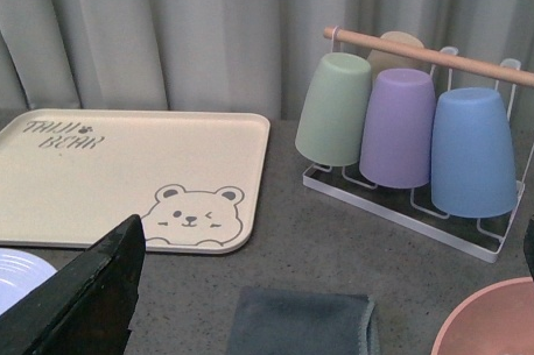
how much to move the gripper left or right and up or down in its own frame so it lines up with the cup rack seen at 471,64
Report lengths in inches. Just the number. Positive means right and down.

(6.6, 4.2)

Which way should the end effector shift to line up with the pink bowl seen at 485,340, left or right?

right

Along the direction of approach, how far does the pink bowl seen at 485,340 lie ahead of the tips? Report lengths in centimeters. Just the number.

12.2

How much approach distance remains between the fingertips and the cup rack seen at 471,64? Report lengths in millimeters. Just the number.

341

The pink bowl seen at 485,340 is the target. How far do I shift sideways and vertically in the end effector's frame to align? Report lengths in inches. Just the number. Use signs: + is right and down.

(5.0, 8.5)

